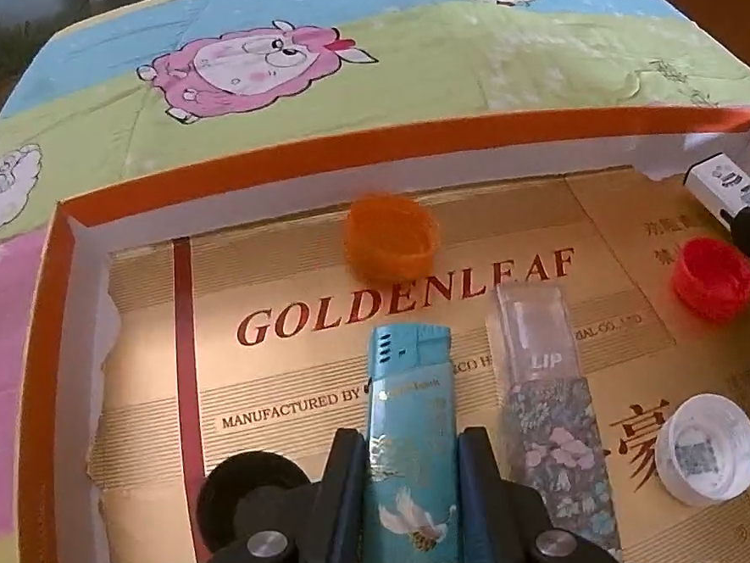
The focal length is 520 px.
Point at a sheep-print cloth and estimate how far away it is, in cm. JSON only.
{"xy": [284, 55], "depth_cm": 26.1}
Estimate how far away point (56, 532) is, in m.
0.097
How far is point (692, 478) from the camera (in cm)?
12.1
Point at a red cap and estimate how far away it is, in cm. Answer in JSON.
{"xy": [713, 277], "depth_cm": 16.2}
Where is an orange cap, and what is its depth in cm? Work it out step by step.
Location: (387, 231)
Edges: (344, 239), (438, 239)
Size in the image = 438 − 344 = 94 px
Physical size ≈ 2.9 cm
Depth = focal length × physical size ÷ size in the image = 520 × 2.9 ÷ 94 = 16.0 cm
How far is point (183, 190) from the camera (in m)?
0.156
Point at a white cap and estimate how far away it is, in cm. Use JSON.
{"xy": [708, 453], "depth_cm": 12.3}
